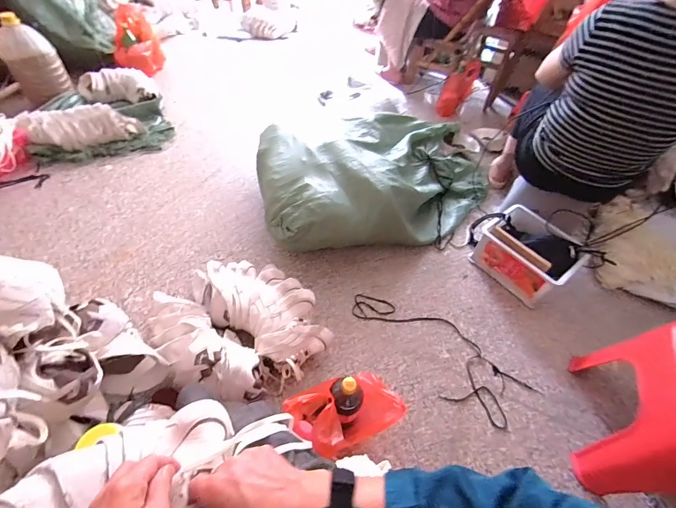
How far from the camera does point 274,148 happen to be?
1.13 metres

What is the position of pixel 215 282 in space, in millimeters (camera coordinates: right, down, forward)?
(-338, 78, 913)

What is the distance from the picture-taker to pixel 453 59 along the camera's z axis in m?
1.89

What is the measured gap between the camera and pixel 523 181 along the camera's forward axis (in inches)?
48.50

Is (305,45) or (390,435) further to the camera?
(305,45)

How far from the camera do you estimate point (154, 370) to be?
0.74 m

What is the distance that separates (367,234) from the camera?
1.07 meters

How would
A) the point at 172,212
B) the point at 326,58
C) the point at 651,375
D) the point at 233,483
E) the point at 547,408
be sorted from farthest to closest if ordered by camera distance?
the point at 326,58
the point at 172,212
the point at 547,408
the point at 651,375
the point at 233,483

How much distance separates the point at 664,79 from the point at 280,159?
1.04 m

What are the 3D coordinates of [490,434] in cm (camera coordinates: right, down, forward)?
(39.3, 46.4, 85.5)

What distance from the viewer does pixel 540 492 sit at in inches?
10.74

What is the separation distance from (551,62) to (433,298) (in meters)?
0.82

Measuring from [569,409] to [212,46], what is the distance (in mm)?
2629

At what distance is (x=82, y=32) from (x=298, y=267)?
5.123 feet

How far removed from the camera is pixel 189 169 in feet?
4.54

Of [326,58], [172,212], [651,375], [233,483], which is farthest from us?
[326,58]

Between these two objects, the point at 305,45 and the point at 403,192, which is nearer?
the point at 403,192

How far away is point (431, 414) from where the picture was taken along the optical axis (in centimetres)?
87.9

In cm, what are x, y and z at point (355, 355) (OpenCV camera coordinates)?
(5.1, 29.5, 96.2)

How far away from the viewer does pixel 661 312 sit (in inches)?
43.98

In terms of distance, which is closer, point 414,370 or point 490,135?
point 414,370

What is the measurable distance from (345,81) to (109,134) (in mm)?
1105

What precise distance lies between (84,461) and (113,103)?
1.65m
